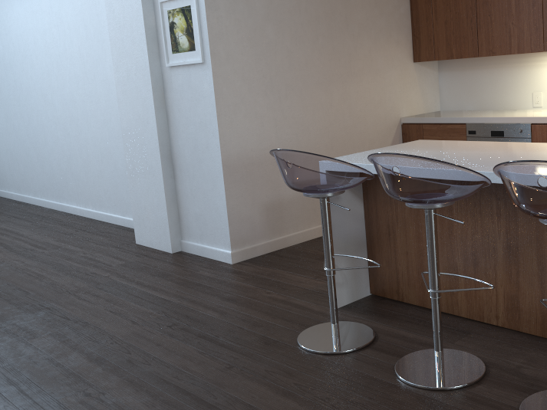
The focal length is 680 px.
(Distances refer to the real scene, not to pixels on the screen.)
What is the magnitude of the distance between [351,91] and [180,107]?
1472 mm

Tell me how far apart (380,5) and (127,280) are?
124 inches

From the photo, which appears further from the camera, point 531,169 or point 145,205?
point 145,205

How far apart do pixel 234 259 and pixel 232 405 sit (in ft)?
7.21

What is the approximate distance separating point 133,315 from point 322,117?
7.53 feet

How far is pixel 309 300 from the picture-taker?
162 inches

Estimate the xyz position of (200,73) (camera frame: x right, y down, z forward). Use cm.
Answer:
(-53, -96, 492)

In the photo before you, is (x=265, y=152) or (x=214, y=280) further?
(x=265, y=152)

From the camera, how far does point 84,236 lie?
6514 millimetres

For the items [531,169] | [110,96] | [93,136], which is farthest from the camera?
[93,136]

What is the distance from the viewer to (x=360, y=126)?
5.82m

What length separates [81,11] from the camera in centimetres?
664

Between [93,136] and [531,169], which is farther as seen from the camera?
[93,136]

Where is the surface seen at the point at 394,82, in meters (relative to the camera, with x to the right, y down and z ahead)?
(1.09, -1.11, 6.05)

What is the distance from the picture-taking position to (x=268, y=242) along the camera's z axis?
5.27 m

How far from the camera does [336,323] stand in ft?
11.4

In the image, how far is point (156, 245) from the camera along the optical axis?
18.8ft

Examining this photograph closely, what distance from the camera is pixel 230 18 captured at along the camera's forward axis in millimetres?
4867

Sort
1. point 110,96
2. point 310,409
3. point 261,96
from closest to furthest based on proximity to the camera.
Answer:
point 310,409, point 261,96, point 110,96

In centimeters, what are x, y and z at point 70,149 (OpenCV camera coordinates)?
(-219, -60, 746)

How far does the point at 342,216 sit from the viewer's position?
3887 millimetres

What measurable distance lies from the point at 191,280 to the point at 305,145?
1461 mm

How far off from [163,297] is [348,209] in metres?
1.71
